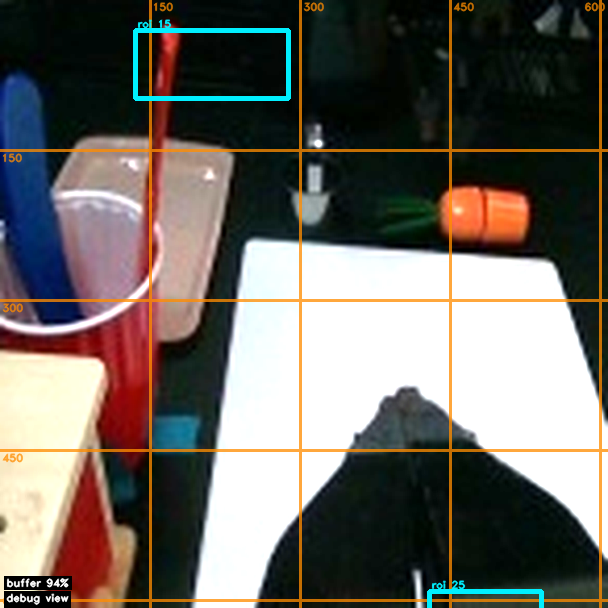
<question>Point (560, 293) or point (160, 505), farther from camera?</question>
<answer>point (560, 293)</answer>
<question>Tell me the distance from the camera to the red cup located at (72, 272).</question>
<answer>16.3 inches</answer>
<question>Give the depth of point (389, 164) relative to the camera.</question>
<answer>25.5 inches</answer>
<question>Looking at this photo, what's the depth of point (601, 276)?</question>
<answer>21.6 inches</answer>
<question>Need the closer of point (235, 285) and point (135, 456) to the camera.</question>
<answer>point (135, 456)</answer>
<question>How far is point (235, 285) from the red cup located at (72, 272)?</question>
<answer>5.8 inches</answer>
